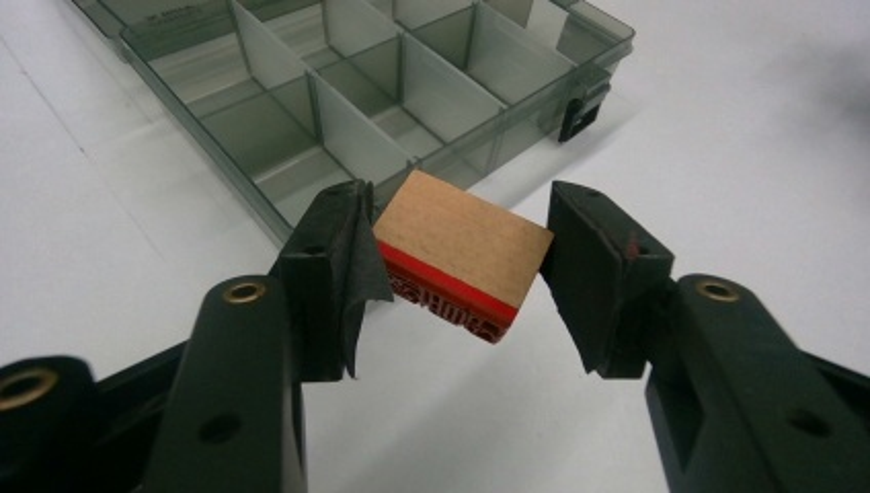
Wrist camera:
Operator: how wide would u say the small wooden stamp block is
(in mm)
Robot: 38 mm
